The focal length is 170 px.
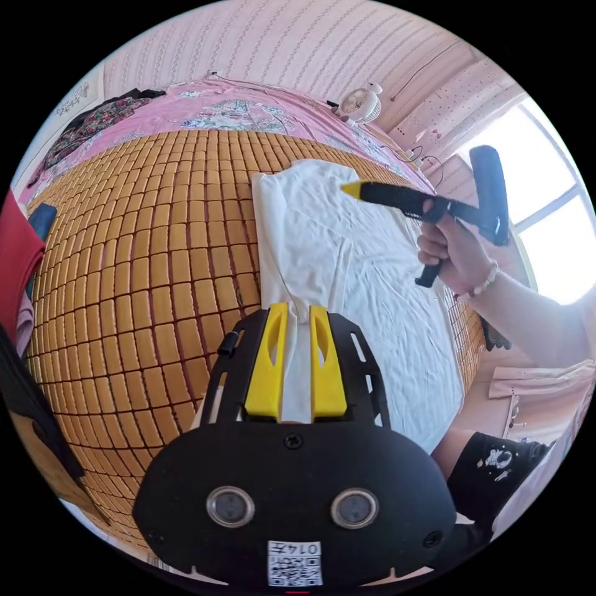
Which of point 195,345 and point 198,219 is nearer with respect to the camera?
point 195,345

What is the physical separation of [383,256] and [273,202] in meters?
0.22

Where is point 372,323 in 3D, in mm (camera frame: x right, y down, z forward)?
(106, 28, 241)

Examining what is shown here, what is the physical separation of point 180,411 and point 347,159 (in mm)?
640

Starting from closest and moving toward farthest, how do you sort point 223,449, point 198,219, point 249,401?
1. point 223,449
2. point 249,401
3. point 198,219

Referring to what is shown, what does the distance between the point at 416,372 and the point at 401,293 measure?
14.6 centimetres

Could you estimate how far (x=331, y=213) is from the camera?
0.906ft

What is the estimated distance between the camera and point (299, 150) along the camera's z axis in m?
0.32

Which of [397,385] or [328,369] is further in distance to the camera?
[397,385]

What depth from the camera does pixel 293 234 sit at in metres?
0.23

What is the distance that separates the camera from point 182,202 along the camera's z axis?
7.00 inches

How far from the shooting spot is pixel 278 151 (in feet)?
0.95

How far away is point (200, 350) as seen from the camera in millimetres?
150

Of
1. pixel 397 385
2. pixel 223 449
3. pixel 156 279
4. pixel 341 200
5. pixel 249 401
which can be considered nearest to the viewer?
pixel 223 449

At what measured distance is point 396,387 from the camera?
0.23 meters

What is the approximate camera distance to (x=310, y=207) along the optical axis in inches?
10.26

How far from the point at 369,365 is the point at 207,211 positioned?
0.803 feet

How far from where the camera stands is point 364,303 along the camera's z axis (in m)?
0.24

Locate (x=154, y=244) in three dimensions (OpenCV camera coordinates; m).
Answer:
(-0.167, -0.068, 0.152)

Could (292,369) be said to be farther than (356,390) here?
Yes

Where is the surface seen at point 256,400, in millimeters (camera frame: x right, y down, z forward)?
(-17, 38, 62)

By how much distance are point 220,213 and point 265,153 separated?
0.20m

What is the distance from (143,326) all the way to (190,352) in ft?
0.19
